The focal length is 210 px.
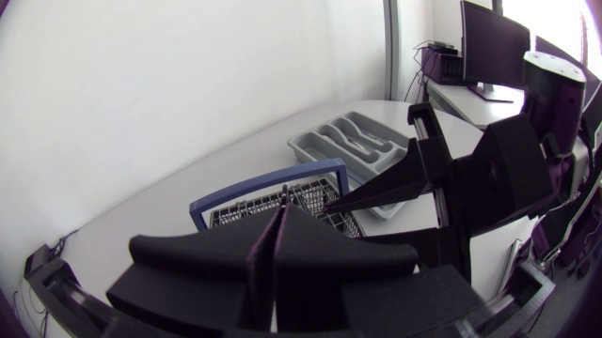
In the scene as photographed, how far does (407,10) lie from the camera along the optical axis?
113.4cm

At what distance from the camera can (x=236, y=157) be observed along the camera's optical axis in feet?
2.277

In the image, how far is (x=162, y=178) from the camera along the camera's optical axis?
65.7cm

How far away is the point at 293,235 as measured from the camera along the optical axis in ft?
0.201

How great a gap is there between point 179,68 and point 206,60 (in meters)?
0.093

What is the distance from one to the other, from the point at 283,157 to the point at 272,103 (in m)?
0.272

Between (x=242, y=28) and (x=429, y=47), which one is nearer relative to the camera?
(x=242, y=28)

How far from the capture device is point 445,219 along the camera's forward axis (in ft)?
0.359

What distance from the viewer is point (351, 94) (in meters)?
1.091

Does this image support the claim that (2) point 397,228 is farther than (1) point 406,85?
No

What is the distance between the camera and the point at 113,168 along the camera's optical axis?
1.721 feet

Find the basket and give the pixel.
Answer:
(320, 192)

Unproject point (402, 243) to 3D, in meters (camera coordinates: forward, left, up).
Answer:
(0.107, -0.065, -0.054)

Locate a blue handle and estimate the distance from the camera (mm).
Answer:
(266, 178), 252 mm

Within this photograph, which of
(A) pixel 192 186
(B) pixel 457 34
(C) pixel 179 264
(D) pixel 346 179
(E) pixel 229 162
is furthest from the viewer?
(B) pixel 457 34

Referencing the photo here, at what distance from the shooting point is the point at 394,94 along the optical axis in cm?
89.7

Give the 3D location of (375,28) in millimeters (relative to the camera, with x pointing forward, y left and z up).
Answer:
(1008, -481, 718)

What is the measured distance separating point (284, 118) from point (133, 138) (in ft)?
1.954

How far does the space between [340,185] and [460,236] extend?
0.666ft

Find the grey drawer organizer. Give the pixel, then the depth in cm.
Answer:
(353, 141), 66.4 cm
